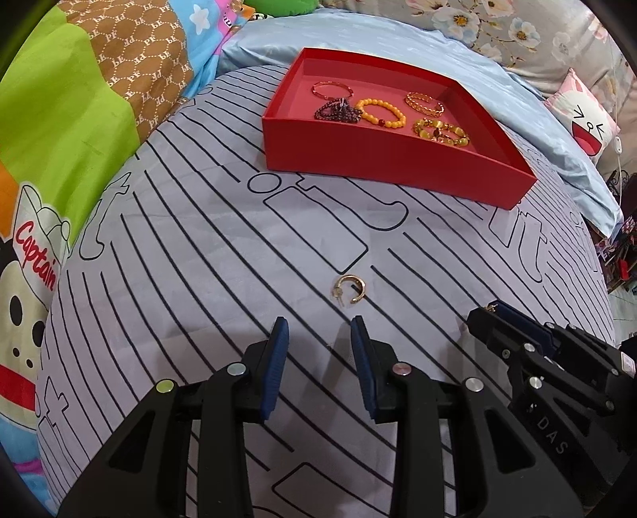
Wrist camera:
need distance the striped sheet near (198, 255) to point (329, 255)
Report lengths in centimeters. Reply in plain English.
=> Around 8.4 centimeters.
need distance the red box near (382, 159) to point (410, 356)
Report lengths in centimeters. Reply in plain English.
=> Around 13.4 centimeters.
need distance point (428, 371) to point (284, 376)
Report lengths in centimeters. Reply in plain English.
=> Around 8.3 centimeters.
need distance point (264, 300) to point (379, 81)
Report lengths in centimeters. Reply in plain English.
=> Around 35.1 centimeters.
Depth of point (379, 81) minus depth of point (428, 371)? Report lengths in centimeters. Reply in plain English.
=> 16.7 centimeters behind.
